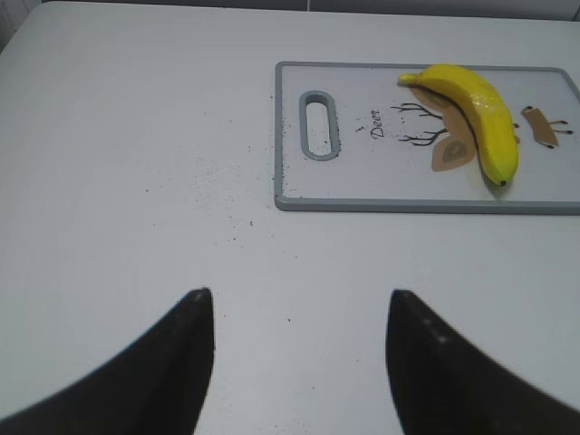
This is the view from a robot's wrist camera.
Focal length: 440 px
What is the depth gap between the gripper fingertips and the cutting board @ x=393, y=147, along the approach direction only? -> 35.3 centimeters
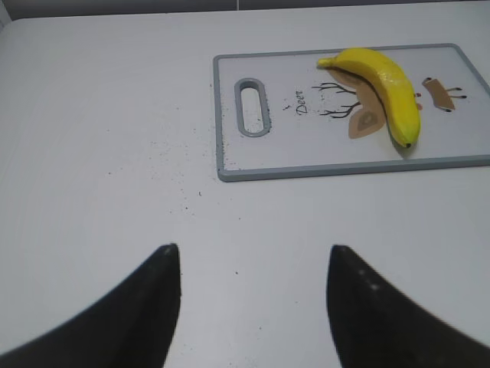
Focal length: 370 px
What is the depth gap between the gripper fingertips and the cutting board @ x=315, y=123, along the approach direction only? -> 35.0 centimeters
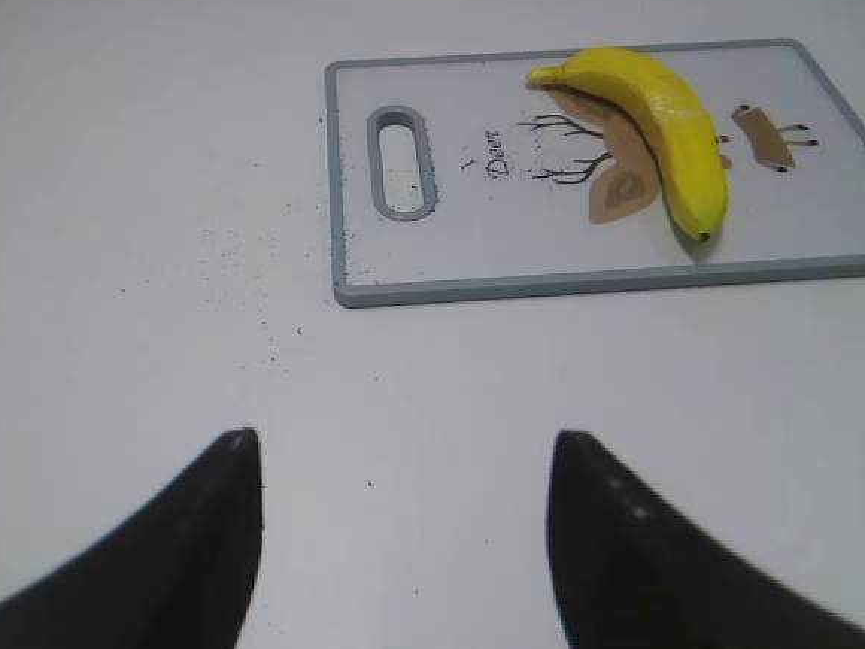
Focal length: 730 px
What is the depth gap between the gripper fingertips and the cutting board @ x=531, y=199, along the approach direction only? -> 34.7 centimeters
